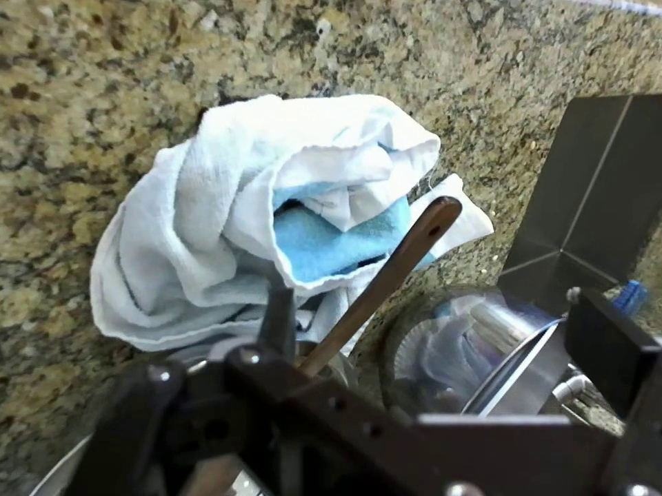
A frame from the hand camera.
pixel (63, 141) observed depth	0.235 m.
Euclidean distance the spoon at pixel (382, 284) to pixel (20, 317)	0.194 m.
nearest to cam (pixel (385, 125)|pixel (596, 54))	Pixel (385, 125).
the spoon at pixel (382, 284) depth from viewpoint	0.293 m.
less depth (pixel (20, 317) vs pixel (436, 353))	Pixel (20, 317).
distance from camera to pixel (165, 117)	0.260 m.
